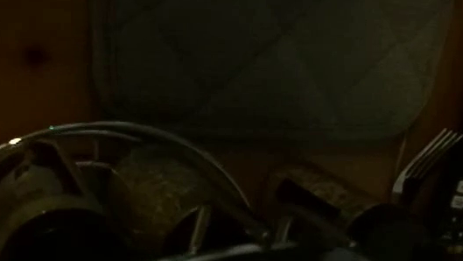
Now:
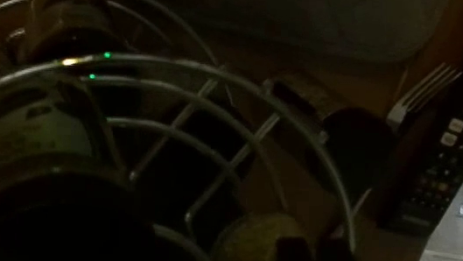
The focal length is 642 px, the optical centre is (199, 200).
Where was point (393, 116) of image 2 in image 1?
[397, 187]
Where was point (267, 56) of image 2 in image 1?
[268, 154]
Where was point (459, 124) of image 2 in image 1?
out of view
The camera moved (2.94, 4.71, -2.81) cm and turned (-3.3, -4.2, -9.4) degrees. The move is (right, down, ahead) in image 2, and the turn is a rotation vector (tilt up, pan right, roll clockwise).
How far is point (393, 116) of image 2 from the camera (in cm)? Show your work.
In image 1: (397, 187)
Lens distortion: small
With the camera's turn undone = (397, 187) rotated by (3.3, 4.2, 9.4) degrees = (452, 187)
Disparity in y = 187 - 116 = 71 px
Pixels from centre = 187 - 200 = -13 px
Depth = (focal length * move down - pixels from centre * move ahead) / disparity = (642 * 4.71 - (-13) * (-2.81)) / 71 = (3023.82 - 36.53) / 71 = 2987.29 / 71 = 42.1 cm
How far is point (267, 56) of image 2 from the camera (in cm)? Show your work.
In image 1: (268, 154)
Lens distortion: small
With the camera's turn undone = (268, 154) rotated by (3.3, 4.2, 9.4) degrees = (326, 132)
Disparity in y = 132 - 56 = 76 px
Pixels from centre = 132 - 200 = -68 px
Depth = (focal length * move down - pixels from centre * move ahead) / disparity = (642 * 4.71 - (-68) * (-2.81)) / 76 = (3023.82 - 191.08) / 76 = 2832.74 / 76 = 37.3 cm
